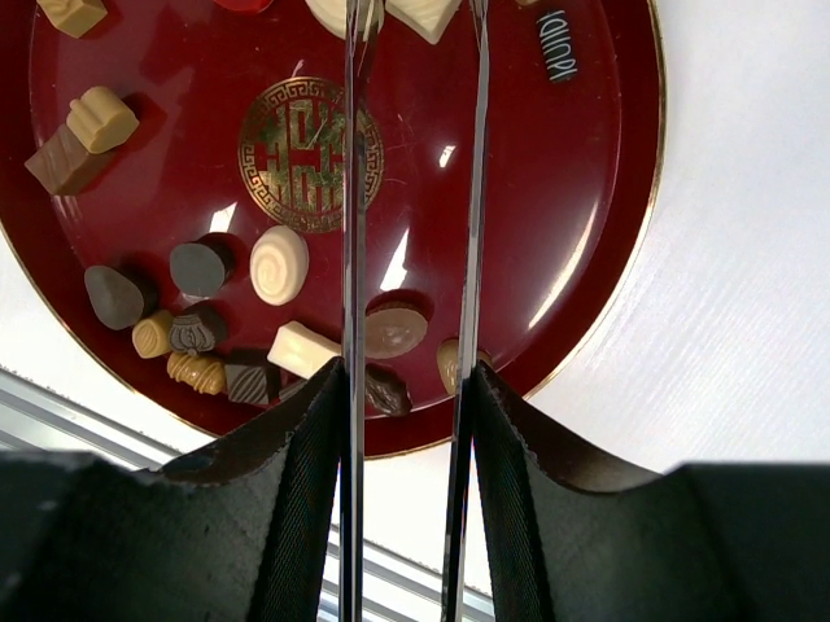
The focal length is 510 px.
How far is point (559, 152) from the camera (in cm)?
22.5
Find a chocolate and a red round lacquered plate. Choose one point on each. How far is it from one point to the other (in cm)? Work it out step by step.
Chocolate: pixel (122, 297), depth ≈ 25.1 cm
Red round lacquered plate: pixel (202, 71), depth ≈ 22.9 cm
Gap in the image plane ≈ 11.3 cm
Depth gap = 25.1 − 22.9 = 2.2 cm
Total distance = √(gap in the image plane² + depth gap²) = √(11.3² + 2.2²) = 11.5 cm
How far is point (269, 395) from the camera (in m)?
0.266
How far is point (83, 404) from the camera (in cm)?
30.3
